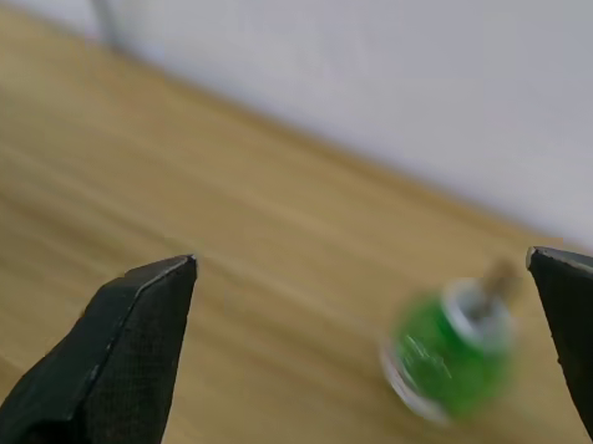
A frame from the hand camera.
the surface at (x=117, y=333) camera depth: 6.8 cm
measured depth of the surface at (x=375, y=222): 24.8 cm
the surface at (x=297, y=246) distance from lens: 23.2 cm
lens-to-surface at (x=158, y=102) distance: 28.5 cm
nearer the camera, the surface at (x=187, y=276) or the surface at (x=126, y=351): The surface at (x=126, y=351)
